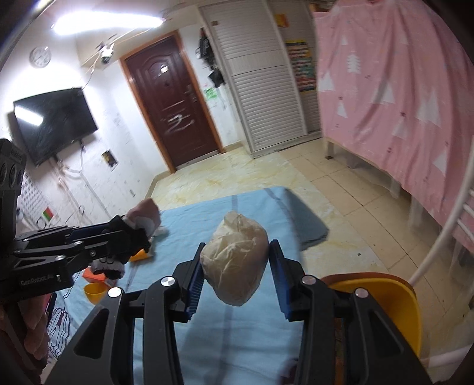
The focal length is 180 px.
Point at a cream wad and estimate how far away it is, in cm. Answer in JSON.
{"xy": [235, 261], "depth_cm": 8.6}
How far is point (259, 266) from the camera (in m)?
0.097
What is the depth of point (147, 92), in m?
1.972
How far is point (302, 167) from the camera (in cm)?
170.3
